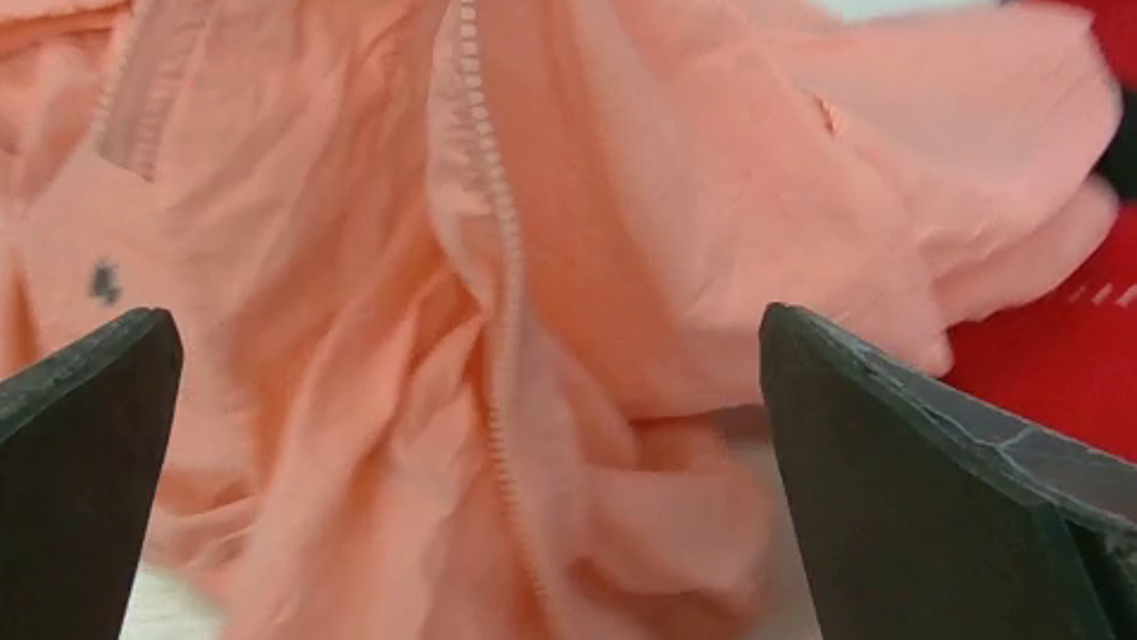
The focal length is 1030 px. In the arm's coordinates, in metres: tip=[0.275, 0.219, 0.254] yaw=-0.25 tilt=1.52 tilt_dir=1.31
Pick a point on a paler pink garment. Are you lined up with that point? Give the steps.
Paler pink garment: pixel (434, 534)
Spot straight below the gripper: (334, 604)
Gap right in the image ≈ 0.023 m
Gap up in the image ≈ 0.017 m
Image right, in the arm's axes = (cos(yaw), sin(yaw)) = (cos(-0.25), sin(-0.25)) = (0.969, -0.247)
Image up, in the arm's axes = (-sin(yaw), cos(yaw)) = (0.247, 0.969)
Move = gap right × image right + gap up × image up = 0.023 × (0.969, -0.247) + 0.017 × (0.247, 0.969) = (0.026, 0.011) m
Goal = tip + move = (0.275, 0.219) + (0.026, 0.011) = (0.301, 0.230) m
Distance to move = √(0.026² + 0.011²) = 0.028 m
Lined up (within 0.02 m)? 0.028 ≥ 0.02, so no
